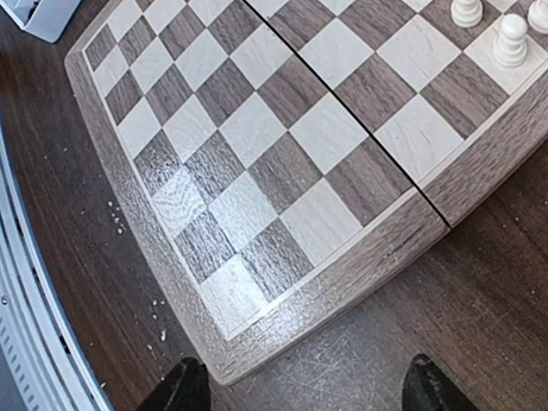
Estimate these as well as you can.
**Approach-axis distance from fingertips to the square checkered board located at column 265, row 181, please.**
11.6 centimetres

**how much do we shift the wrist sideways to center the fingers on the square checkered board located at column 265, row 181**
1.8 centimetres to the left

